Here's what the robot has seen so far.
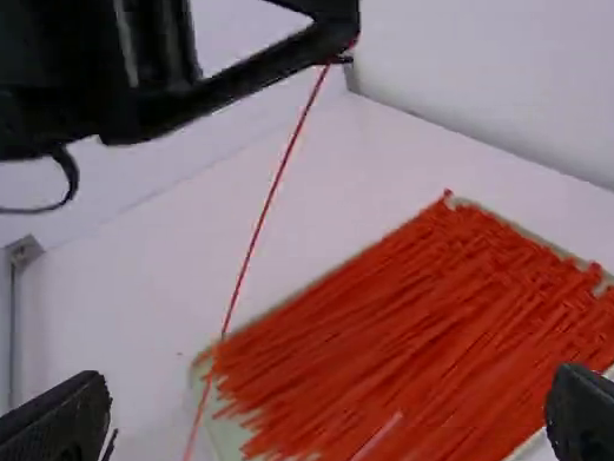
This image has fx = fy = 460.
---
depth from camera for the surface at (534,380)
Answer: 35.6 cm
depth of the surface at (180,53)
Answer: 15.1 cm
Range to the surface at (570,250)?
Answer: 45.6 cm
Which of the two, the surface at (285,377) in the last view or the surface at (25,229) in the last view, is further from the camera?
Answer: the surface at (25,229) in the last view
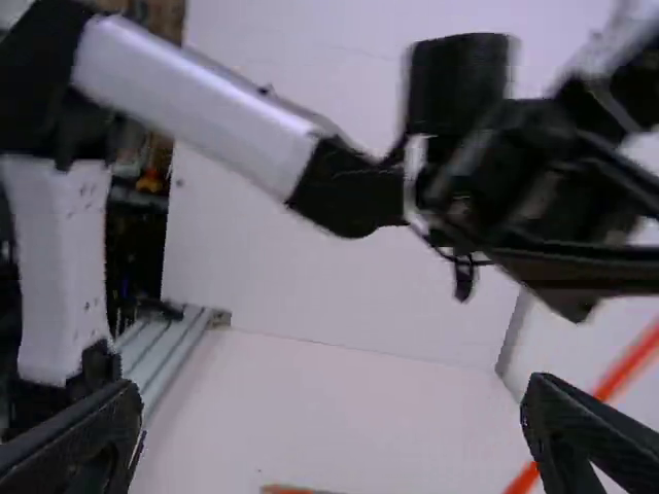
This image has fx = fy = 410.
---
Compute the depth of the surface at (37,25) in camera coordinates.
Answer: 25.8 cm
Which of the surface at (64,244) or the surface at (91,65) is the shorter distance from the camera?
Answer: the surface at (91,65)
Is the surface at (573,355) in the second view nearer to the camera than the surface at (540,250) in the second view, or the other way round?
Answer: the surface at (540,250) in the second view
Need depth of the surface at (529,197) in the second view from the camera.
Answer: 17.0 cm
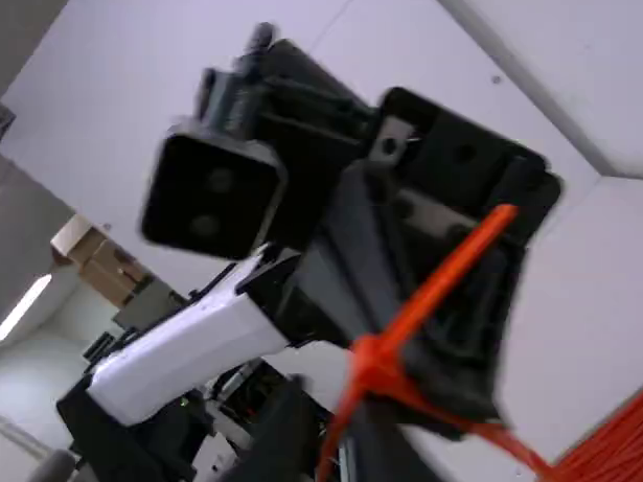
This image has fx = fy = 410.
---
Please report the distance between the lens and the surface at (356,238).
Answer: 12.3 cm
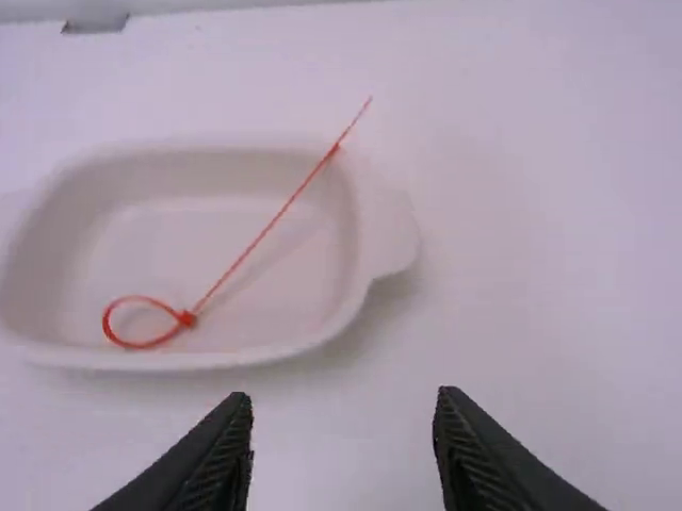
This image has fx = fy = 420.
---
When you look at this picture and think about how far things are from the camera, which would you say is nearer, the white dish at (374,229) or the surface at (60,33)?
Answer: the white dish at (374,229)
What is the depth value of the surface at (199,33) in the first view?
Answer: 73.3 cm
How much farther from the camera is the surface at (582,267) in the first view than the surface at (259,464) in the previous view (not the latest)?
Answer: 36.9 cm
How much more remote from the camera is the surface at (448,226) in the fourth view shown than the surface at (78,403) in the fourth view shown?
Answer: 5.4 cm
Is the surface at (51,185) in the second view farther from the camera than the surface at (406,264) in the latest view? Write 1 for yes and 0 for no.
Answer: 1
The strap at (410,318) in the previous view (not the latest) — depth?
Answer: 8.8 cm
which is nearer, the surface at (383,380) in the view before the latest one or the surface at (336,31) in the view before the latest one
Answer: the surface at (383,380) in the view before the latest one
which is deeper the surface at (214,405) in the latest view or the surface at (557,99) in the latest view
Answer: the surface at (557,99) in the latest view
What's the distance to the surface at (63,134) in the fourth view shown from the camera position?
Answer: 32.9 cm
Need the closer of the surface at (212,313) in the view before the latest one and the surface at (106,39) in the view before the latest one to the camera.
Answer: the surface at (212,313) in the view before the latest one
